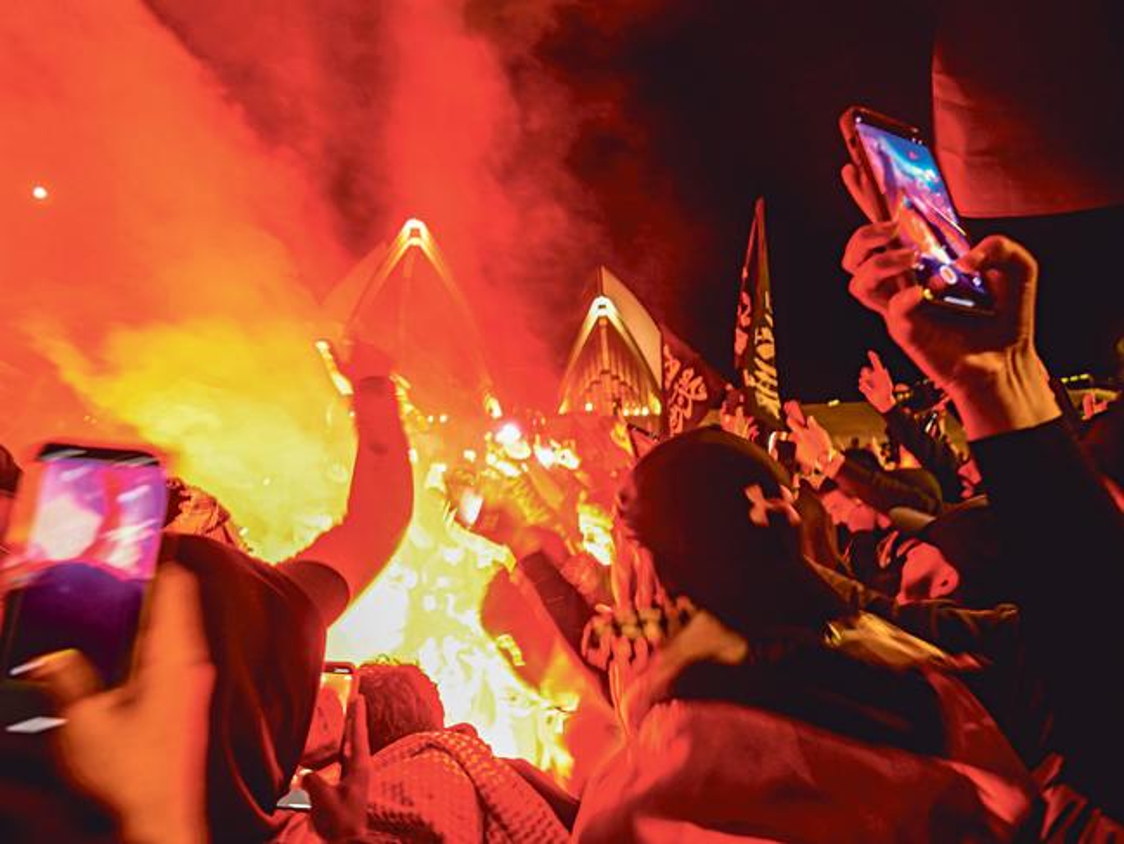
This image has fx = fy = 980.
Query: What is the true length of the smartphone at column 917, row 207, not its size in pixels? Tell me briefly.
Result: Around 15.0 centimetres, longest side.
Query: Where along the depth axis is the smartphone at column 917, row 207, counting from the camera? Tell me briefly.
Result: Its depth is about 60.1 centimetres.
